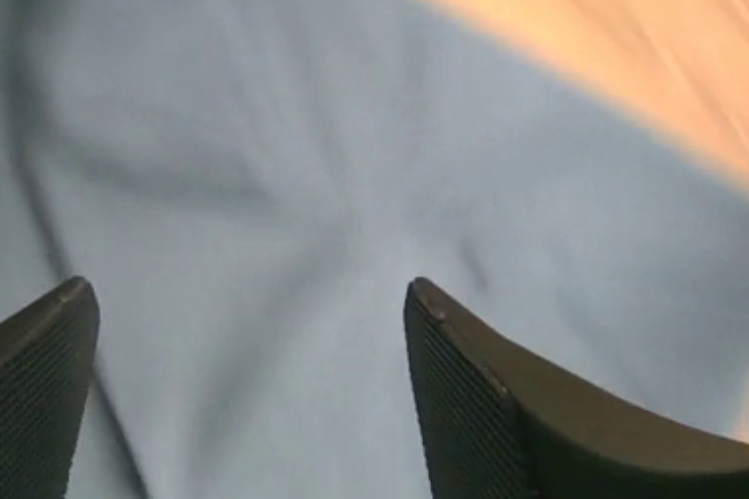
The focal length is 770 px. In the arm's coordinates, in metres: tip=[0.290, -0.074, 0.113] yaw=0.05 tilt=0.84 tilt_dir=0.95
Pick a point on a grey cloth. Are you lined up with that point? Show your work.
Grey cloth: at (187, 101)
Where the gripper would land if it went straight down: (70, 198)
Offset right in the picture: about 0.039 m
Offset up in the picture: about 0.025 m
Picture right, in the arm's axes = (cos(yaw), sin(yaw)) = (cos(0.05), sin(0.05)) = (0.999, 0.050)
Picture up, in the arm's axes = (-sin(yaw), cos(yaw)) = (-0.050, 0.999)
Move = offset right * picture right + offset up * picture up = 0.039 * (0.999, 0.050) + 0.025 * (-0.050, 0.999) = (0.038, 0.027) m
New position = tip + move = (0.290, -0.074) + (0.038, 0.027) = (0.328, -0.047) m
Length of the move = sqrt(0.038^2 + 0.027^2) = 0.047 m
Lined up (within 0.02 m)? 0.047 >= 0.02, so no
